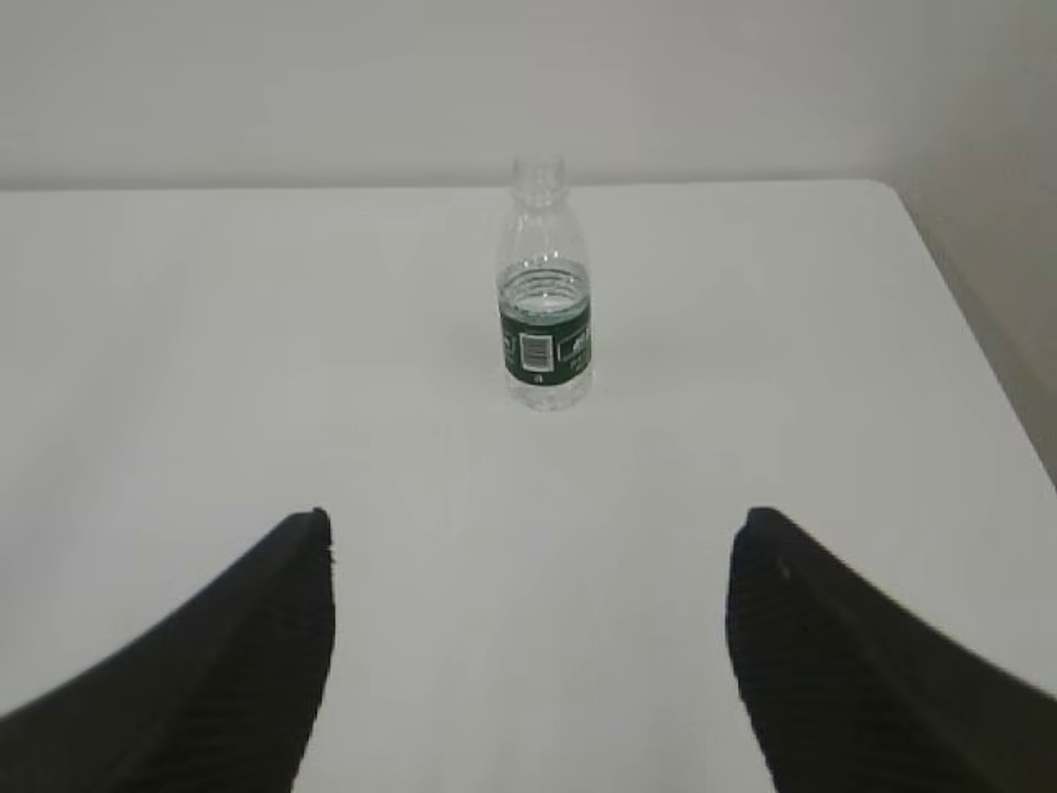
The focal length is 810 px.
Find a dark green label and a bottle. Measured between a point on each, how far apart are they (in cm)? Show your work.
Dark green label: pixel (545, 354), depth ≈ 51.8 cm
Bottle: pixel (540, 273), depth ≈ 48.3 cm
Offset across the image ≈ 4.8 cm
Depth offset = 51.8 - 48.3 = 3.5 cm
Total distance = √(offset across the image² + depth offset²) = √(4.8² + 3.5²) = 5.9 cm
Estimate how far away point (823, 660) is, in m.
0.084
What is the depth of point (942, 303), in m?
0.619
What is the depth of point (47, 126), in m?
0.774
